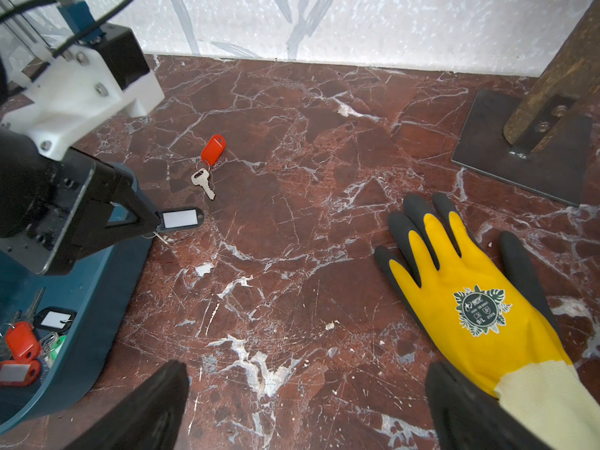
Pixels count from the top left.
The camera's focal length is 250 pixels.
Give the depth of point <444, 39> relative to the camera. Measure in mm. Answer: The photo places point <444, 39> at a depth of 402 mm.
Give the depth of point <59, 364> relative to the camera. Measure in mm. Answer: The photo places point <59, 364> at a depth of 206 mm.
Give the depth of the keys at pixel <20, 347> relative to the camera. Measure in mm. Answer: The photo places the keys at pixel <20, 347> at a depth of 276 mm.
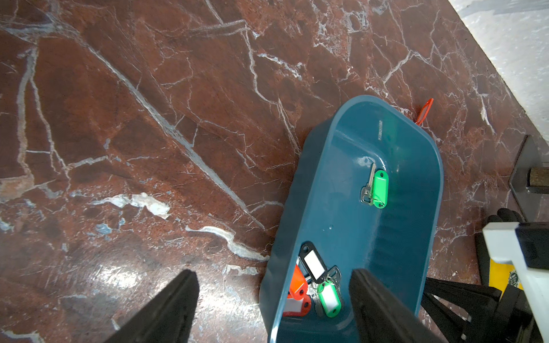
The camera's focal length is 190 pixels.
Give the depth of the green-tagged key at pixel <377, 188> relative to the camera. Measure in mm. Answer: The photo places the green-tagged key at pixel <377, 188> at a depth of 259 mm.
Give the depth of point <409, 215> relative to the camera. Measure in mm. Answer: The photo places point <409, 215> at a depth of 233 mm.
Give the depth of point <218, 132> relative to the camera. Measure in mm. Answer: The photo places point <218, 132> at a depth of 189 mm.
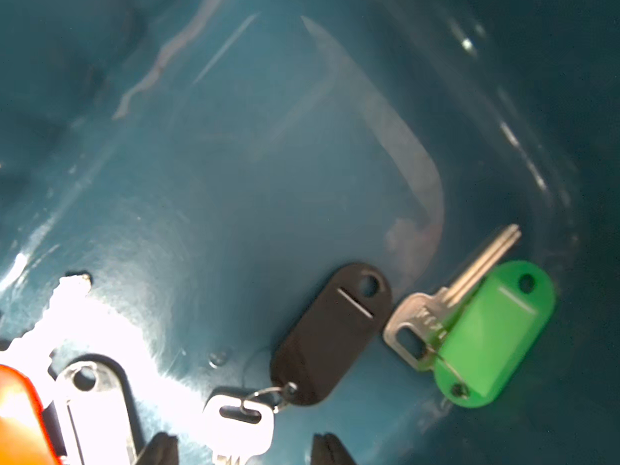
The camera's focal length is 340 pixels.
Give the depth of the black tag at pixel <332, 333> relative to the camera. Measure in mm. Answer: The photo places the black tag at pixel <332, 333> at a depth of 111 mm.
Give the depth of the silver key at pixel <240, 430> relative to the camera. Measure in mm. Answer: The photo places the silver key at pixel <240, 430> at a depth of 111 mm.
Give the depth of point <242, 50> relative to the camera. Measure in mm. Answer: The photo places point <242, 50> at a depth of 91 mm.
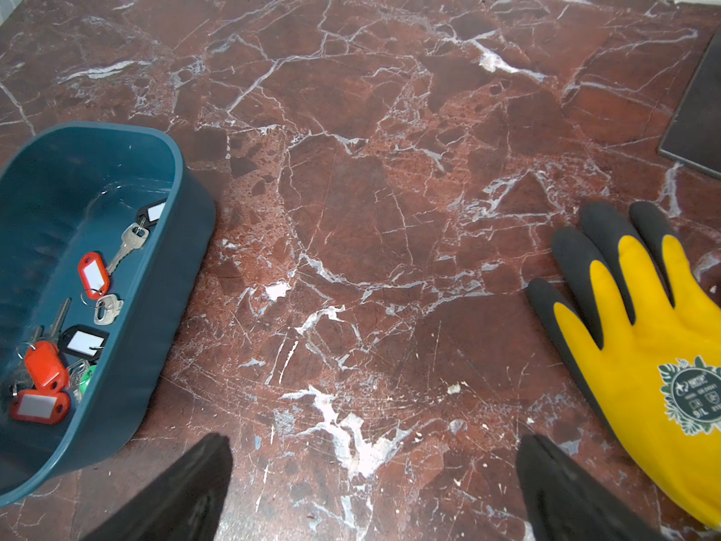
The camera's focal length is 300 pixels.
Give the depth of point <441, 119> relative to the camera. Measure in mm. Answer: The photo places point <441, 119> at a depth of 288 mm.
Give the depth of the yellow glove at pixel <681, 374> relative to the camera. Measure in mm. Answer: The photo places the yellow glove at pixel <681, 374> at a depth of 171 mm.
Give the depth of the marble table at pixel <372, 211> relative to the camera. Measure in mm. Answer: The photo places the marble table at pixel <372, 211> at a depth of 269 mm.
